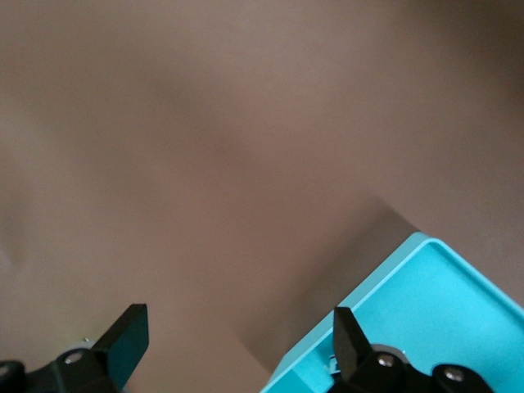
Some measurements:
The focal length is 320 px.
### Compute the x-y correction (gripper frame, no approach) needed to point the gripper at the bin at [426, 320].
Go 233 mm to the right and 137 mm down.

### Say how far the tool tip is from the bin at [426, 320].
It measures 366 mm.

